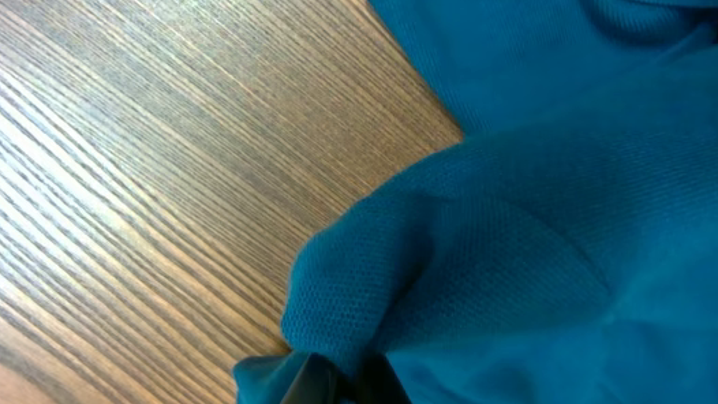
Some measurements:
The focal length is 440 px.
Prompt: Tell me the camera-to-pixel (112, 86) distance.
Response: 7.5 inches

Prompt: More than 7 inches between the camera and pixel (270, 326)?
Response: yes

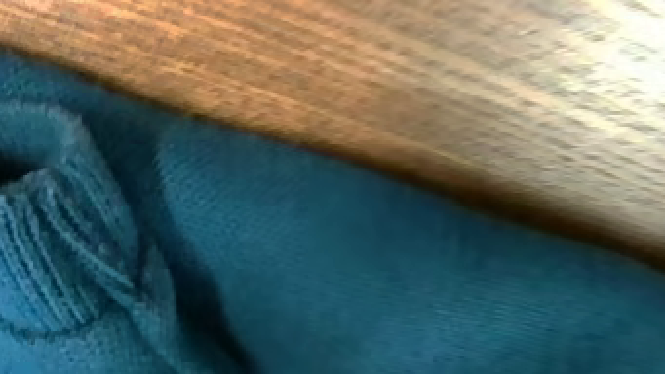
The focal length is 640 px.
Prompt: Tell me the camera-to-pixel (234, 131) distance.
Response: 4.2 inches

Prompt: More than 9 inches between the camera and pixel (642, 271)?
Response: no

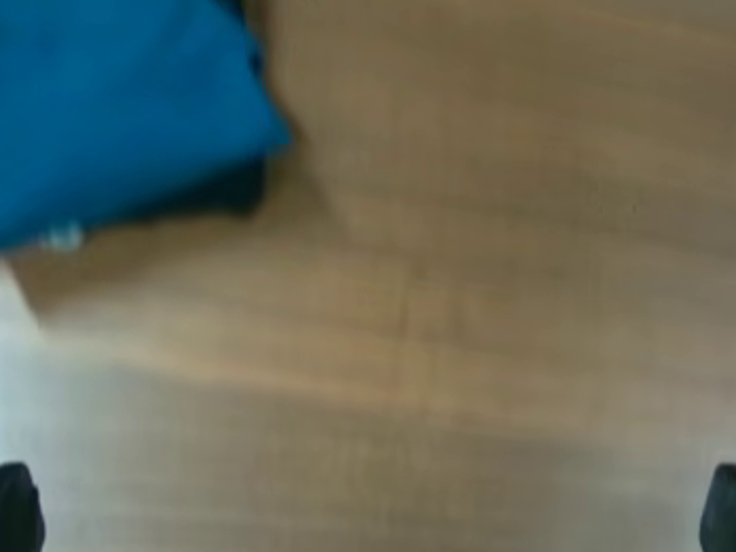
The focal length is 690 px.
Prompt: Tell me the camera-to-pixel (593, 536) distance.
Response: 16.0 inches

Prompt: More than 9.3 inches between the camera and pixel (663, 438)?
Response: yes

